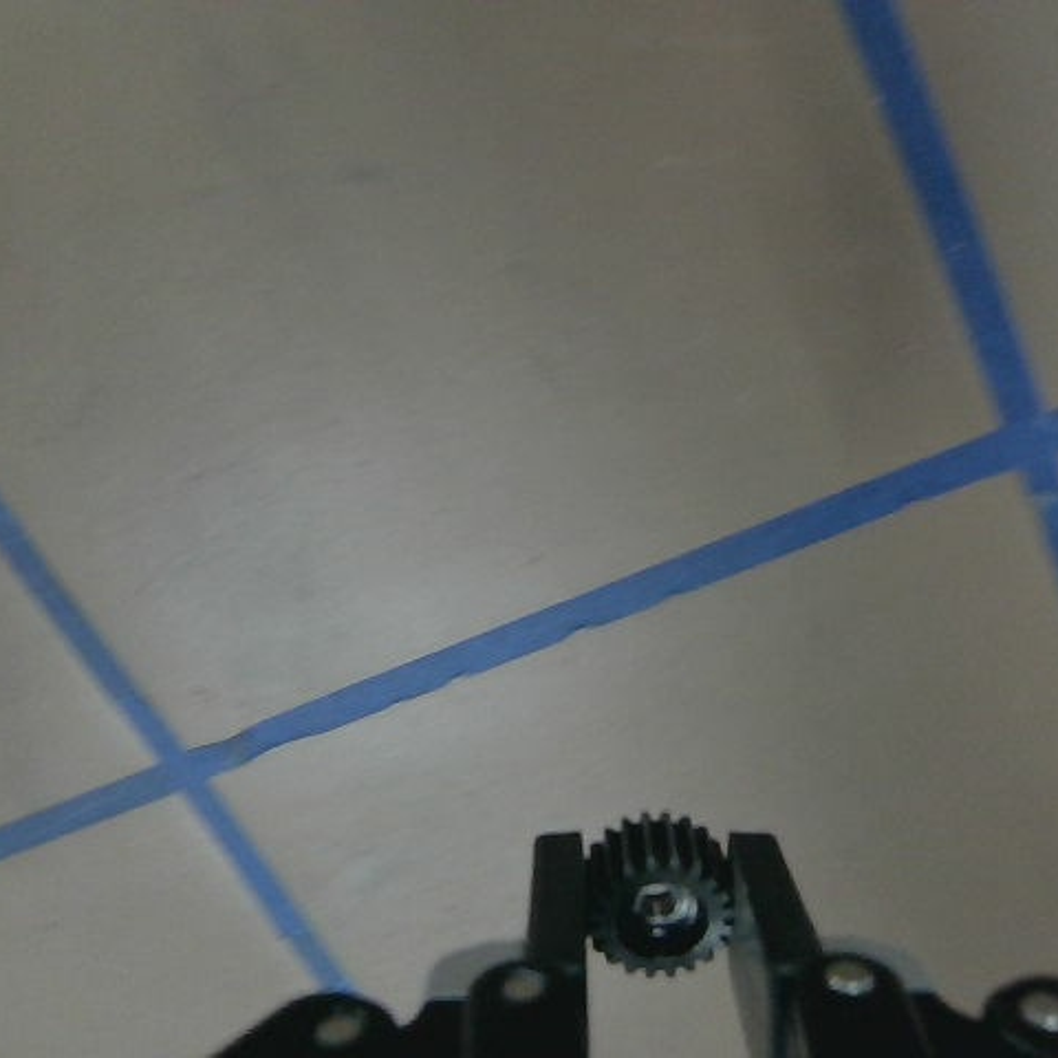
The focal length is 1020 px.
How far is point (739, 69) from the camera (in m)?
0.206
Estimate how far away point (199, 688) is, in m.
0.274
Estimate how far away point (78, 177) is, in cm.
22.6
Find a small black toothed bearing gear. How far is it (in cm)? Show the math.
Location: (660, 880)
Edges: (657, 818), (663, 970)
Size in pixels = √((663 − 657)² + (970 − 818)²) = 152 px
Real size ≈ 2.1 cm
Distance = focal length × real size ÷ size in pixels = 1020 × 2.1 ÷ 152 = 14.1 cm
